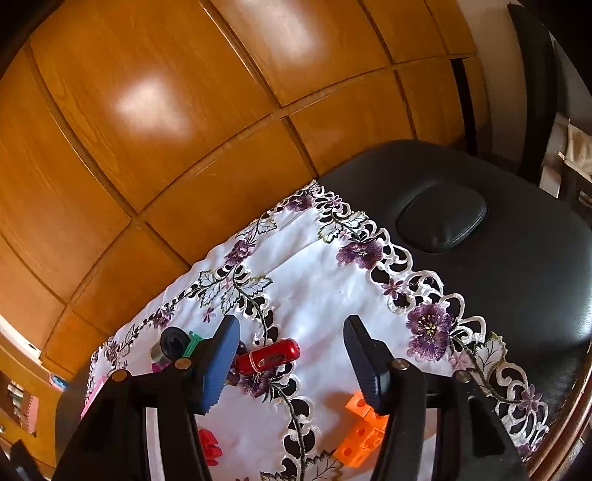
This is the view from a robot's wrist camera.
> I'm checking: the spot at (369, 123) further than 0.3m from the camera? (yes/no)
yes
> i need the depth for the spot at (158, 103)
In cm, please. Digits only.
30.2
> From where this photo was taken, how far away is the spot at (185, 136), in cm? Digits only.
36.2
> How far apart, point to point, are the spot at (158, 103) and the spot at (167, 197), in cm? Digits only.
19.9
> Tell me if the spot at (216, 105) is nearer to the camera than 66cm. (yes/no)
yes
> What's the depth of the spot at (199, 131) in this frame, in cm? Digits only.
36.9
